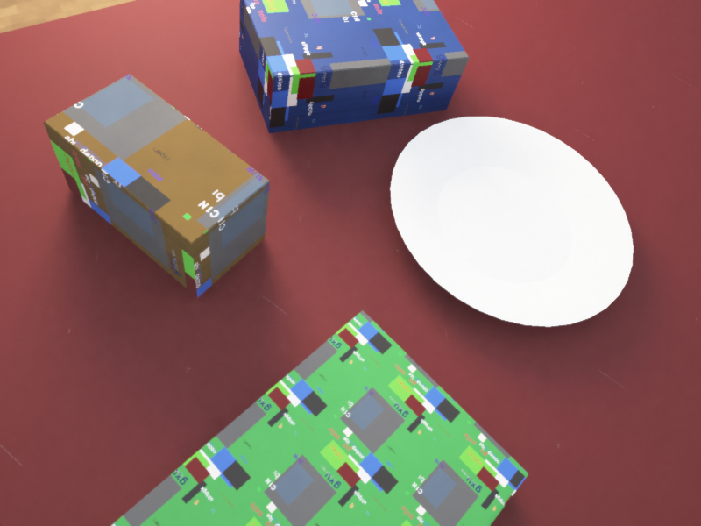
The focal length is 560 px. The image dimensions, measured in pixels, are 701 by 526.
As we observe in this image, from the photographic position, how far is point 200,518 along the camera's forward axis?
30.3cm

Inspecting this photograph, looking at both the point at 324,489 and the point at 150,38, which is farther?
the point at 150,38

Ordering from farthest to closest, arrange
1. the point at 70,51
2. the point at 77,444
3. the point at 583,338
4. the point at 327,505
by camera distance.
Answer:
the point at 70,51, the point at 583,338, the point at 77,444, the point at 327,505

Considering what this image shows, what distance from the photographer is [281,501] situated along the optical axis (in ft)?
1.03

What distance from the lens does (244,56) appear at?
0.52m

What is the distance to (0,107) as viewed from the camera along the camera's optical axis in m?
0.46

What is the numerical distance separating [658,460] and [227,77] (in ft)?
1.56

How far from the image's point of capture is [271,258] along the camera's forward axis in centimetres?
43.1

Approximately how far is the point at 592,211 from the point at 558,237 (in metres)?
0.04

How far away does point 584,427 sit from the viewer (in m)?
0.41

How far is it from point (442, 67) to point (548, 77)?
0.18 meters

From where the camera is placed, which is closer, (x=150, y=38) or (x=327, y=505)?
(x=327, y=505)

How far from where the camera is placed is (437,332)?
0.42 metres

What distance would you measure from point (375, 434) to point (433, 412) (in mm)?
41

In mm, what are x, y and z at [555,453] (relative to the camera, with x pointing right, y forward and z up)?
(144, 393, -134)

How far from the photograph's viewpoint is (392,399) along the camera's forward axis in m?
0.36

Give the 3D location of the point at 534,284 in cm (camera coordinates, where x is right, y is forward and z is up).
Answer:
(15.0, 45.8, -1.8)
